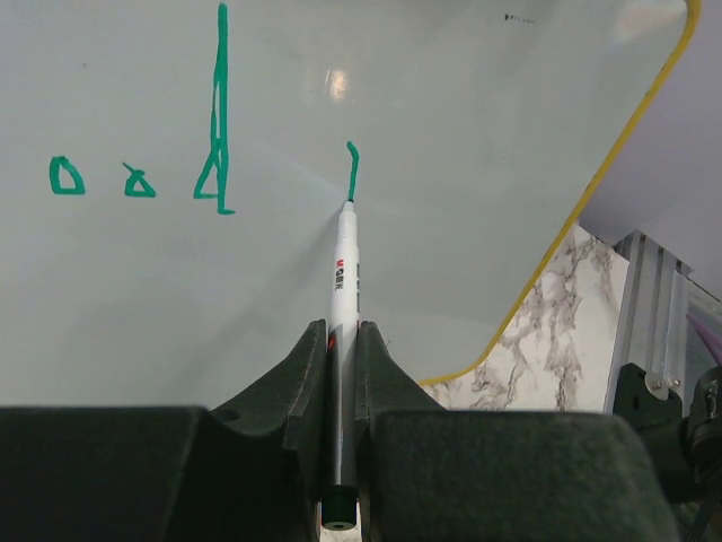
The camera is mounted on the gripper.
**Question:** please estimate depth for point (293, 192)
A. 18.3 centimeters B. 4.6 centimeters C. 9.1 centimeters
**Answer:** A.

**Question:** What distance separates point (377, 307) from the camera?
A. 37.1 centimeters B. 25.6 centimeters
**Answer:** B.

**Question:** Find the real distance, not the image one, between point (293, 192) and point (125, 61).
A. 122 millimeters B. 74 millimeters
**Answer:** B.

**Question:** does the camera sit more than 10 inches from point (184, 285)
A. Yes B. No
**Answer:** B.

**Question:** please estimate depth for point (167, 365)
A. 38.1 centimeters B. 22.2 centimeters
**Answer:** B.

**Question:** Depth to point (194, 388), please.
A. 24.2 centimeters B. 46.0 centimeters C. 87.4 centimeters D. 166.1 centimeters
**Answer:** A.

